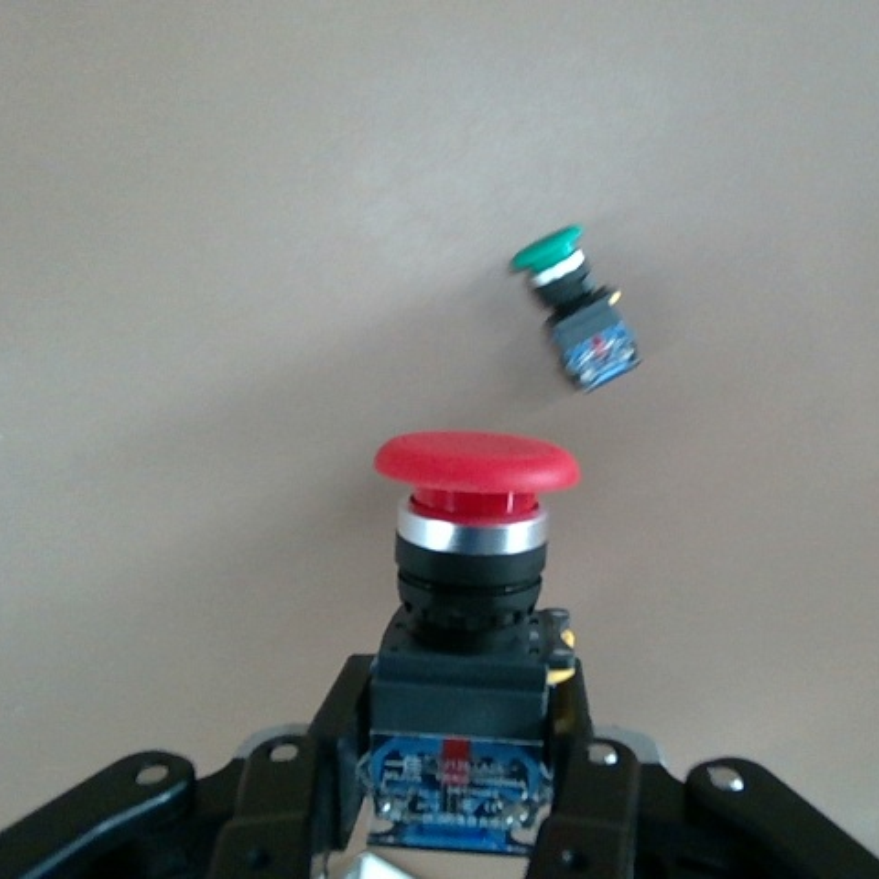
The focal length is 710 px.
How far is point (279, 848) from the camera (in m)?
0.09
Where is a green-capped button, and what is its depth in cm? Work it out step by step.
Position in the image: (548, 251)
Edge pixels: (514, 269), (579, 236)
Apparent size = sqrt((579 - 514)**2 + (269 - 236)**2) = 73 px
Physical size ~ 3.6 cm
Distance from the camera = focal length * physical size / apparent size = 710 * 3.6 / 73 = 35.0 cm
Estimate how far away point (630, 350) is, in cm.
36.4
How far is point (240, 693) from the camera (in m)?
0.42
